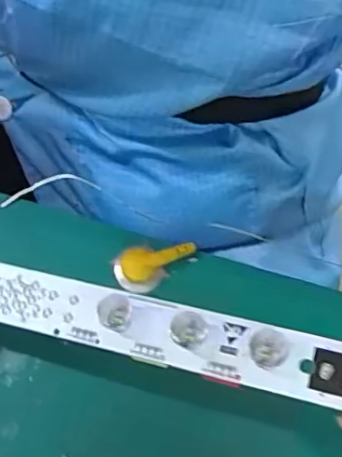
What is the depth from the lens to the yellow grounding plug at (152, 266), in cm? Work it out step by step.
Opposite edges: (114, 259), (194, 254)
Physical size across the line of sight ≈ 4.1 cm
Size in pixels = sqrt((194 - 114)^2 + (259 - 254)^2) = 80 px
Focal length ≈ 560 px
Distance from the camera = focal length * physical size / size in pixels = 560 * 4.1 / 80 = 28.7 cm
